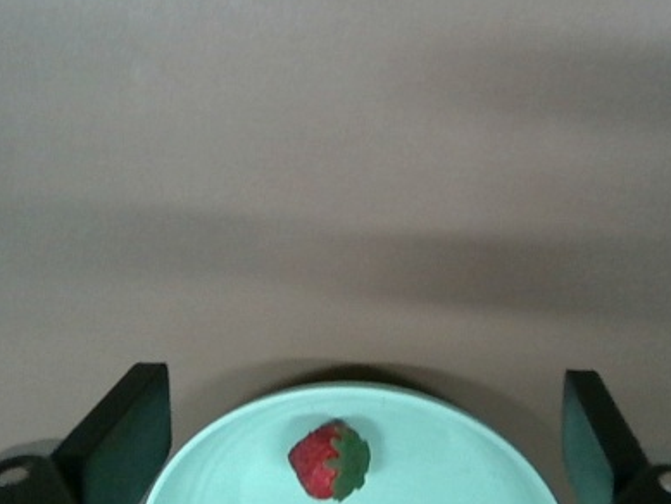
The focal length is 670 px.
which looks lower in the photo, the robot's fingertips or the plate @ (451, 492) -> the plate @ (451, 492)
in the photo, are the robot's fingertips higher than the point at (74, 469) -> yes
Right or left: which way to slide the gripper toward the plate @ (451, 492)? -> right
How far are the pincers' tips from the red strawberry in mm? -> approximately 139 mm
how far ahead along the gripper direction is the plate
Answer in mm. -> approximately 138 mm
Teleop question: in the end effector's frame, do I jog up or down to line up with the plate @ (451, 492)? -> down
